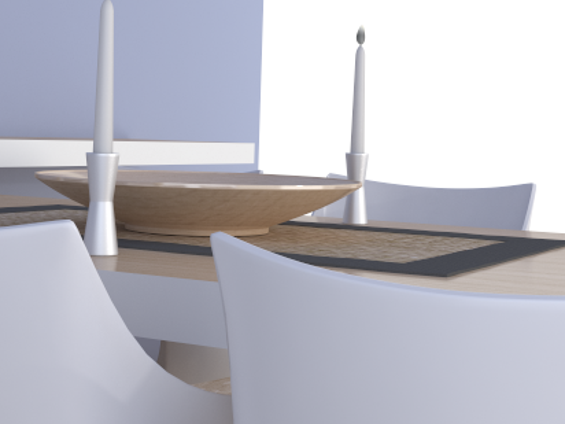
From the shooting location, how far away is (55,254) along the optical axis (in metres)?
1.04

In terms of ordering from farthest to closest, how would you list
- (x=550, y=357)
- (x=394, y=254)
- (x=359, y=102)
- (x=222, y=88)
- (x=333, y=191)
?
(x=222, y=88) → (x=359, y=102) → (x=333, y=191) → (x=394, y=254) → (x=550, y=357)

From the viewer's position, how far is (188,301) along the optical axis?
126 cm

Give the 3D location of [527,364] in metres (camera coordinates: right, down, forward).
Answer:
(0.16, 0.10, 0.80)

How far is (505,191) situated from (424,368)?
63.5 inches

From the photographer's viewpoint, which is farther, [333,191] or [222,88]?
[222,88]

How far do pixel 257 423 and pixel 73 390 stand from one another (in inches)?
7.8

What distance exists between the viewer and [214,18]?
171 inches

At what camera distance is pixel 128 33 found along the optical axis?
3.86 metres

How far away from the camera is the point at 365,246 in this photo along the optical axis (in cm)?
169

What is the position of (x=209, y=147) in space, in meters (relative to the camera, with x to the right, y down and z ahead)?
(-0.21, -0.18, 3.46)

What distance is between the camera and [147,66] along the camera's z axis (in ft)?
13.0

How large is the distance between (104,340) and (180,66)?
3.14m

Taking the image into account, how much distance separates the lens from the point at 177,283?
1267mm

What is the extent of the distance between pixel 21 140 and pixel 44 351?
5.66 ft

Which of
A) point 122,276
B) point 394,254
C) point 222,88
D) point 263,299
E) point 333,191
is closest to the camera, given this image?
point 263,299

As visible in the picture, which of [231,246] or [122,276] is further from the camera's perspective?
[122,276]

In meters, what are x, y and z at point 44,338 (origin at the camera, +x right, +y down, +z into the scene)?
(-0.21, 0.11, 1.05)

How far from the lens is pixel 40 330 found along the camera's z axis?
1051 mm

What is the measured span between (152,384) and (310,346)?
30 cm

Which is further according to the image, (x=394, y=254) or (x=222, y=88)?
(x=222, y=88)

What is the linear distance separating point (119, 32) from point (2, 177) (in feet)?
2.35

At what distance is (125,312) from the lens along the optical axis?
4.26ft
